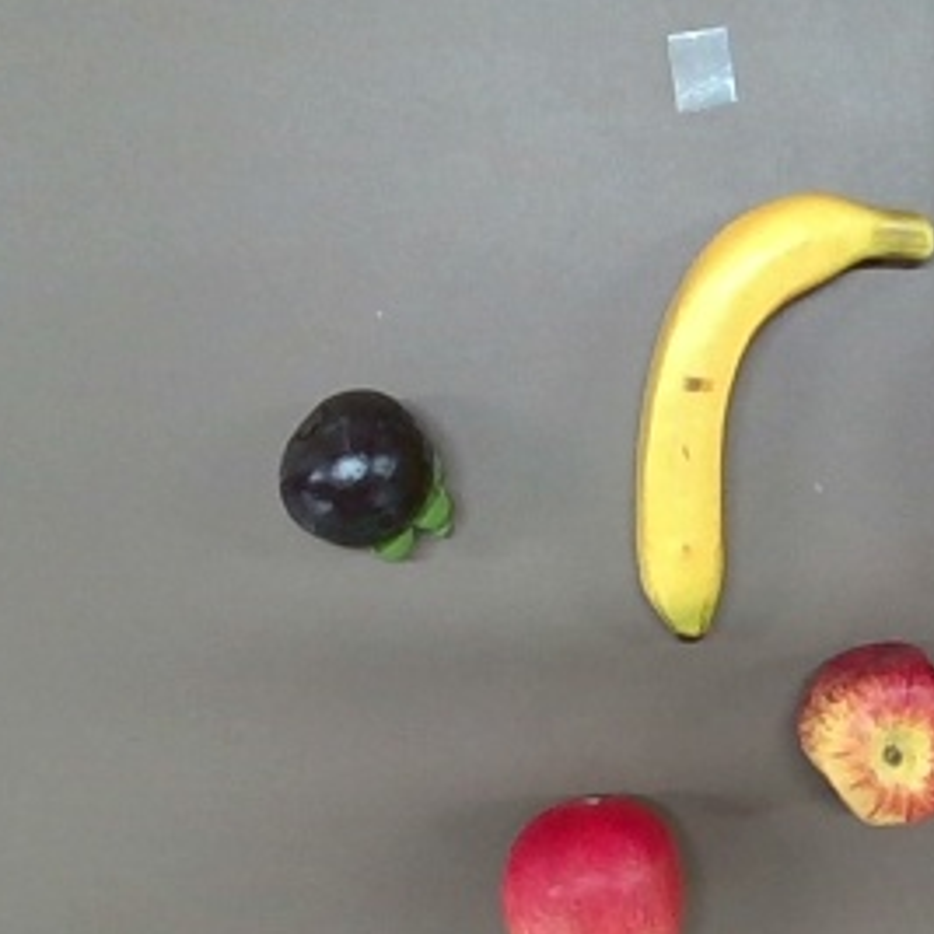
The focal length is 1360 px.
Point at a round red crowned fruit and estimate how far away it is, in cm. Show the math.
Location: (596, 872)
Endpoints: (501, 899), (683, 899)
Apparent size = 683 - 501 = 182 px
True size ≈ 7.3 cm
Distance from the camera = focal length * true size / apparent size = 1360 * 7.3 / 182 = 54.5 cm
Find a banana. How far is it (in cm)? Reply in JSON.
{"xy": [781, 250], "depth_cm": 51.3}
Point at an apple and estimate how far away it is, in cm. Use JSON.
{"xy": [890, 732], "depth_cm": 51.7}
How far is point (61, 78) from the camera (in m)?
0.55
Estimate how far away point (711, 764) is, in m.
0.59
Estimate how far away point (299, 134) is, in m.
0.55
